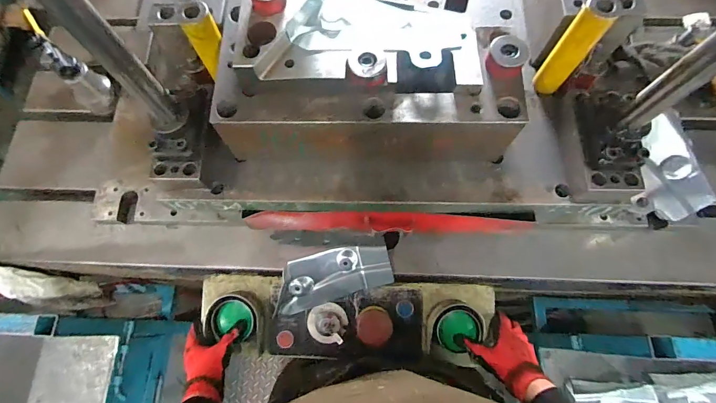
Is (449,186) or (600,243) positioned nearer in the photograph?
(449,186)

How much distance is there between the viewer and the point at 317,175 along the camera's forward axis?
0.518 metres

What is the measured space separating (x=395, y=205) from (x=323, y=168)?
0.117 m

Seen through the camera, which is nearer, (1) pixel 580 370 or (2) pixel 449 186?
(2) pixel 449 186

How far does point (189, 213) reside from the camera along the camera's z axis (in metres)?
0.612

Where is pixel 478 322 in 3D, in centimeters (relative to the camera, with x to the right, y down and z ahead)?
(19.2, 19.5, 58.1)

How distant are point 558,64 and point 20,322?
1021 millimetres

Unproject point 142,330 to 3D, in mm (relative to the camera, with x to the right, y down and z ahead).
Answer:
(-544, 325, 877)

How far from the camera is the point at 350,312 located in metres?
0.611

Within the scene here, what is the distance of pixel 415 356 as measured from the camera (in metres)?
0.595

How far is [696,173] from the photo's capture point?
1.850 ft

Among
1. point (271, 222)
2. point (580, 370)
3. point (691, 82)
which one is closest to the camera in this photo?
point (691, 82)

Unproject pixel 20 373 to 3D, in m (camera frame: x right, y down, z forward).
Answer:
(-1.110, 0.565, 1.126)

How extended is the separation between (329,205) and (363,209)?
5.0 centimetres

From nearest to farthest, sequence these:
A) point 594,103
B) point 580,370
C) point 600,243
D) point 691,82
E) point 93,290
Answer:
point 691,82
point 594,103
point 600,243
point 93,290
point 580,370

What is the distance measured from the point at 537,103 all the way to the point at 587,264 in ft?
1.001

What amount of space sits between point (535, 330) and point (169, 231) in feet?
3.094

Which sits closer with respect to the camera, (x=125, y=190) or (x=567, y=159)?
(x=567, y=159)

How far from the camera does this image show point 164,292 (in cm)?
102.5

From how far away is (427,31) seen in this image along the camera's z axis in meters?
0.464

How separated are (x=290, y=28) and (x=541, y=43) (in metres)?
0.379

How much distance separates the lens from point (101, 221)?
0.618 m

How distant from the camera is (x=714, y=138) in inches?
26.18
